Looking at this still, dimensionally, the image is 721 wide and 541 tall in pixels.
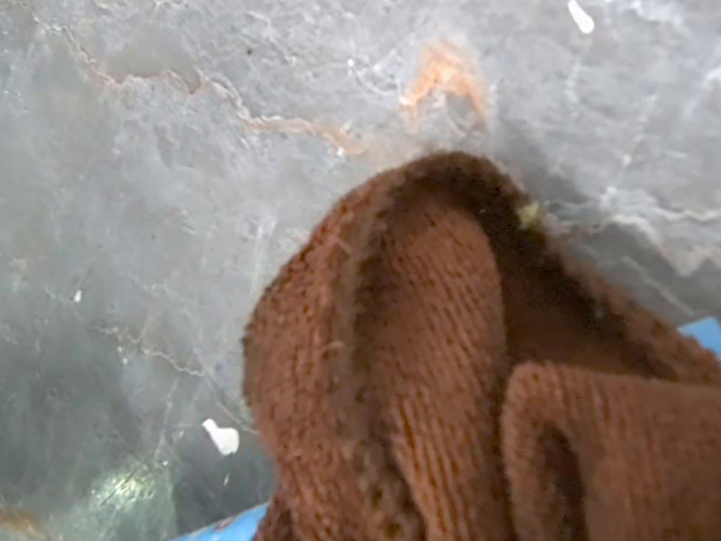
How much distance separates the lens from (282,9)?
14.9 centimetres

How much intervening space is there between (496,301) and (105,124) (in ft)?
0.45

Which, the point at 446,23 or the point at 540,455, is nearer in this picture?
the point at 540,455

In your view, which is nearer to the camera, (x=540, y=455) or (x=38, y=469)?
(x=540, y=455)

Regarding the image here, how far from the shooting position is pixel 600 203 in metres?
0.10

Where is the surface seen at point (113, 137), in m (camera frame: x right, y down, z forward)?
(-0.062, -0.032, 0.187)

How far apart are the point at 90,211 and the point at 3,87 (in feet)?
0.21

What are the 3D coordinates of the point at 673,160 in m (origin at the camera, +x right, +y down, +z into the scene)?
(0.045, -0.015, 0.095)

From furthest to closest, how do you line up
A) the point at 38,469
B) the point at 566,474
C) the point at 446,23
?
the point at 38,469 → the point at 446,23 → the point at 566,474

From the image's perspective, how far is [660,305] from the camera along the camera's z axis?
0.313 ft

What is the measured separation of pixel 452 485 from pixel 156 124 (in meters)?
0.13

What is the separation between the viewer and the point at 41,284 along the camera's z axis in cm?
20.6

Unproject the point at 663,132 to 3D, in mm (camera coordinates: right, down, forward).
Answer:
(44, -18, 96)

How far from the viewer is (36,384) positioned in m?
0.20

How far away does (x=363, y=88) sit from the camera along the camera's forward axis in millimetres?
134

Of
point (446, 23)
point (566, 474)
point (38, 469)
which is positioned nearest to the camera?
point (566, 474)

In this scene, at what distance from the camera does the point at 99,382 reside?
18.5 centimetres

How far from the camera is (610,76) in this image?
0.10m

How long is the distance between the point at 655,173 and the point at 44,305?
168 mm

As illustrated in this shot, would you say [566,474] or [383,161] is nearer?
[566,474]

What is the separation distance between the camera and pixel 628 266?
9.9 centimetres

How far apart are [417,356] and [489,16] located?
2.41 inches

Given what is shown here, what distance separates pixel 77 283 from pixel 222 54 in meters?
0.07
